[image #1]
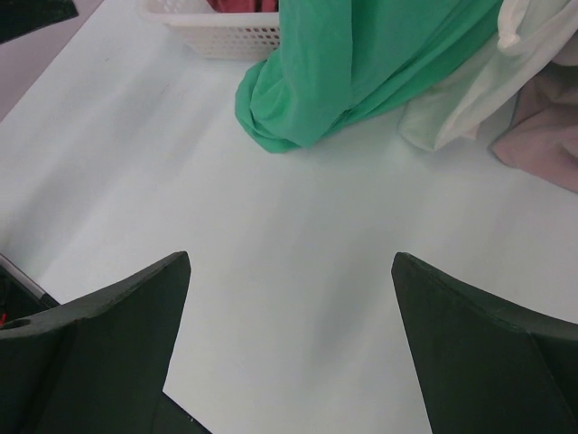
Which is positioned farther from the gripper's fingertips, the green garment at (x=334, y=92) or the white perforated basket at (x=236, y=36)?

The white perforated basket

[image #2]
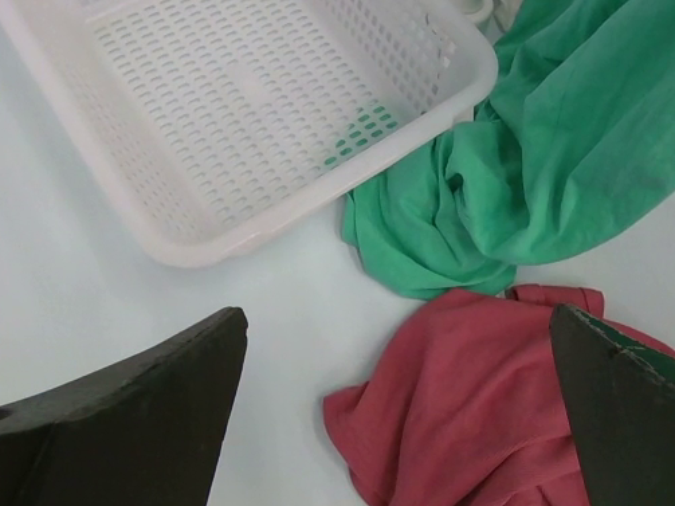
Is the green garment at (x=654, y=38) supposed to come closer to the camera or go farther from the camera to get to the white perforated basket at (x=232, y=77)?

Farther

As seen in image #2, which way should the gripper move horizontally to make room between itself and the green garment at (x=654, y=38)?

Left

